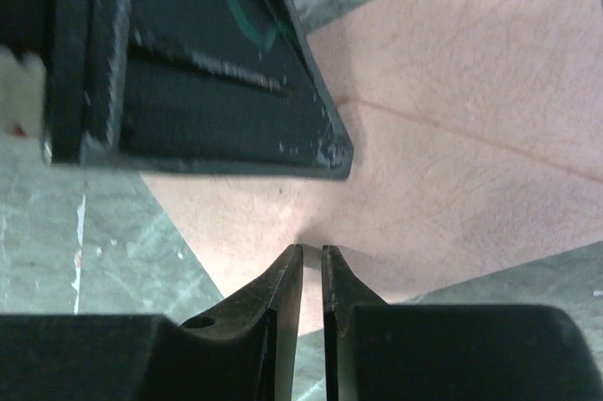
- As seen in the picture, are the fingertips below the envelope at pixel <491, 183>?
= yes
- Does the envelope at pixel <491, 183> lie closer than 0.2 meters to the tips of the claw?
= yes
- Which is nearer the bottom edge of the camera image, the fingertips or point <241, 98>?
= the fingertips
